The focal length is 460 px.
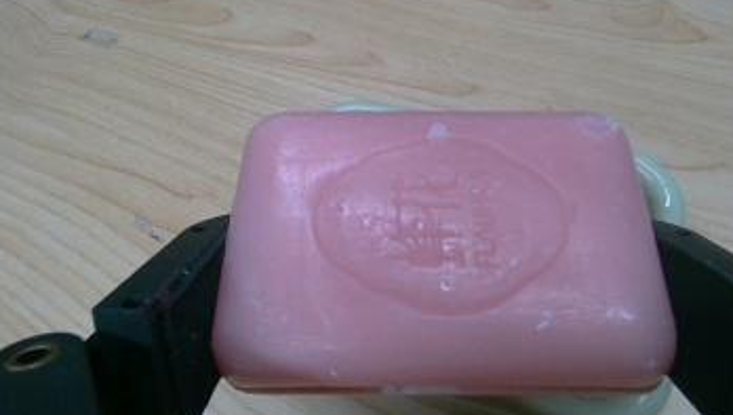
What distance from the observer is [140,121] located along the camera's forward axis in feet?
0.714

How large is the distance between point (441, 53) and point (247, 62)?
9.2 centimetres

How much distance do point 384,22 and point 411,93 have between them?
0.047 metres

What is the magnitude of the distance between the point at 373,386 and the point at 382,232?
0.079 ft

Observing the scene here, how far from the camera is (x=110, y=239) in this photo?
19.1cm

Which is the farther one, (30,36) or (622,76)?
(30,36)

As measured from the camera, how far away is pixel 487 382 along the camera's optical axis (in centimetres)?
6.7

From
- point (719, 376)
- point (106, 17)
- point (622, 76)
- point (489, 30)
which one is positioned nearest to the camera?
point (719, 376)

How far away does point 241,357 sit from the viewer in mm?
71

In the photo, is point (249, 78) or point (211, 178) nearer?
point (211, 178)

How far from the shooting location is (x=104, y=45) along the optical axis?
24.6cm

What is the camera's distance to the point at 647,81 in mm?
183

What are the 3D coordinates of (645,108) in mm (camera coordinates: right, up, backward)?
(112, 40, -177)

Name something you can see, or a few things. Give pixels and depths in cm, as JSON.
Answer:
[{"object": "pink soap", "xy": [445, 249], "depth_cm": 7.2}]

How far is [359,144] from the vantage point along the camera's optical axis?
0.272 feet

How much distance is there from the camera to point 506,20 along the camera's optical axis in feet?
0.690

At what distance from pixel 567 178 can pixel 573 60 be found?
0.143 meters

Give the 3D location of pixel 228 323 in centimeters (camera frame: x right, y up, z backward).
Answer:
(-2.2, -1.8, -7.3)
